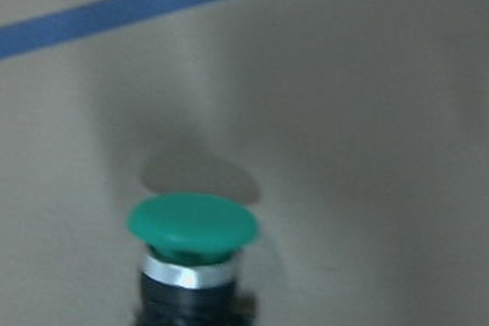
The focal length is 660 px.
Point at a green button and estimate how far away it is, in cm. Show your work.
Pixel: (194, 230)
Opposite edges: (131, 229), (257, 229)
Apparent size = 257 - 131 = 126 px
True size ~ 3.6 cm
Distance = focal length * true size / apparent size = 660 * 3.6 / 126 = 18.9 cm
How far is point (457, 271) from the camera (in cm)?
22.2
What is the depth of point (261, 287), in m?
0.22
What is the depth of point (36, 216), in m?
0.21
